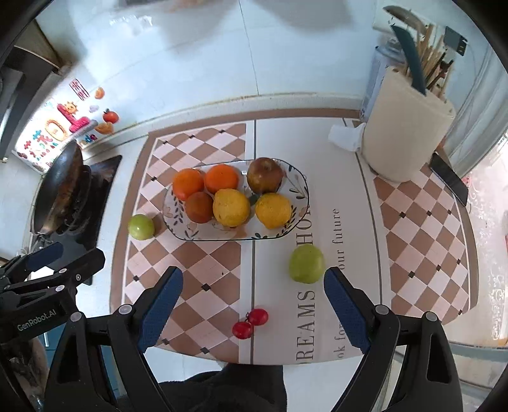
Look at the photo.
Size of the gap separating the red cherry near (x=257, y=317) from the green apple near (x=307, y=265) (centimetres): 6.8
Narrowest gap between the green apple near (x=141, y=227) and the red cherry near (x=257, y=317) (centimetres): 23.7
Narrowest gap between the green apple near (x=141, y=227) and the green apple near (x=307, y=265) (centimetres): 26.6
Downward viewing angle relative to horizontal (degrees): 65
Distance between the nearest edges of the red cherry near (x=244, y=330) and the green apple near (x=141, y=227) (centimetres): 23.2
